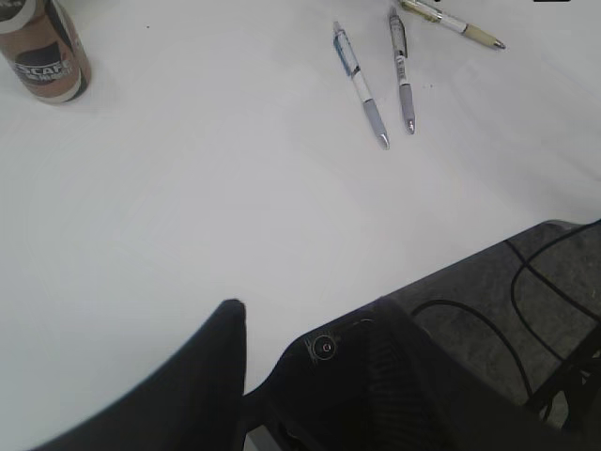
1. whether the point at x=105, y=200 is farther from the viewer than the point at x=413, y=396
yes
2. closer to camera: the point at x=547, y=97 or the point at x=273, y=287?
the point at x=273, y=287
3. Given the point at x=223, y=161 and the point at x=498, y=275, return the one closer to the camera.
the point at x=223, y=161
